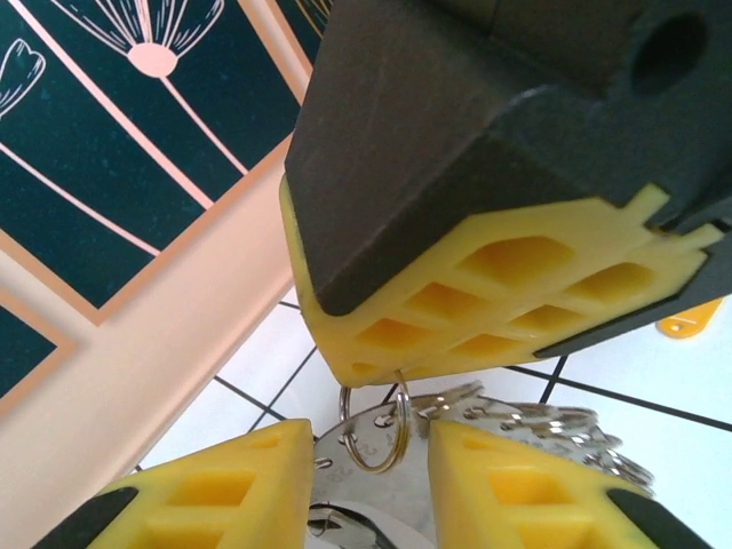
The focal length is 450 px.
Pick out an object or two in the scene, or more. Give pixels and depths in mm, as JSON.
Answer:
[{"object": "yellow tag", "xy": [691, 325], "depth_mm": 249}]

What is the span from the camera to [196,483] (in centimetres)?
7.0

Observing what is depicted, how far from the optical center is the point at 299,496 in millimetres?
80

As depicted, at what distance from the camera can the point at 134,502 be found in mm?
61

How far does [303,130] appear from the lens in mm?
76

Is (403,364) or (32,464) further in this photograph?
(32,464)

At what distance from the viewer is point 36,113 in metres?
0.36

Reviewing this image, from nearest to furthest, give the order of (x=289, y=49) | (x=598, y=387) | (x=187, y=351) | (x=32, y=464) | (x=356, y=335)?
(x=356, y=335)
(x=598, y=387)
(x=32, y=464)
(x=187, y=351)
(x=289, y=49)

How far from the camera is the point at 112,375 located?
1.380ft

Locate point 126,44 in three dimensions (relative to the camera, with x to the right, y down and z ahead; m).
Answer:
(-0.212, -0.208, 0.399)

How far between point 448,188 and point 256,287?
489mm

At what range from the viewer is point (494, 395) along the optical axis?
28.0 cm

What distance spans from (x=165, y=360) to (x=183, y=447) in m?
0.10

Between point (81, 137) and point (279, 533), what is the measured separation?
423mm

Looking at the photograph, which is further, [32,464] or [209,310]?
[209,310]

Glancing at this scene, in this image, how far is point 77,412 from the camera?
404mm

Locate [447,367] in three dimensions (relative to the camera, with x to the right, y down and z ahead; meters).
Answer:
(0.015, 0.017, 0.083)

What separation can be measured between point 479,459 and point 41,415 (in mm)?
440
